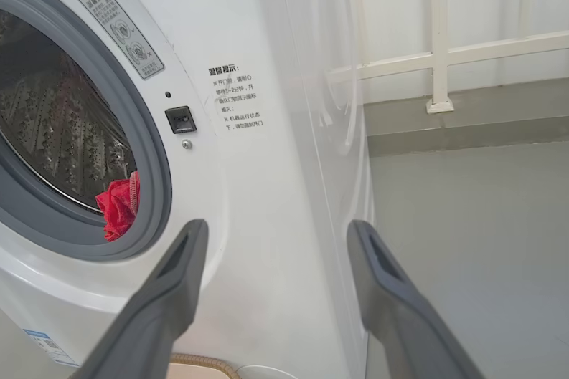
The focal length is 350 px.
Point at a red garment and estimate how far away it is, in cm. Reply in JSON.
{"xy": [118, 200], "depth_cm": 38.2}
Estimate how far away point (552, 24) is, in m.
0.818
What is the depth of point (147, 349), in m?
0.061
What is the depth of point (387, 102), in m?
1.012
